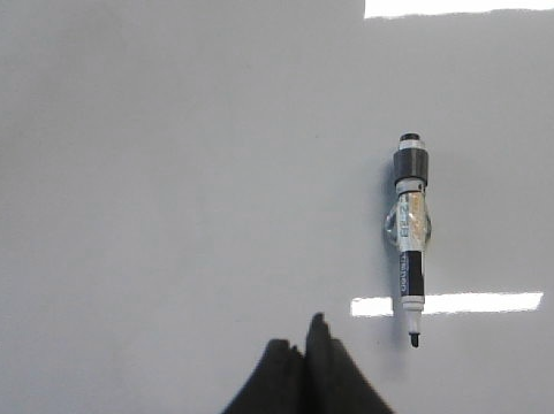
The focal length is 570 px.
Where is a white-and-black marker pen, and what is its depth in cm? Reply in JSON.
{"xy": [412, 158], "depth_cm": 36.3}
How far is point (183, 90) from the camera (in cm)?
41.1
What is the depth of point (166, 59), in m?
0.417
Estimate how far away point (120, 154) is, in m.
0.400
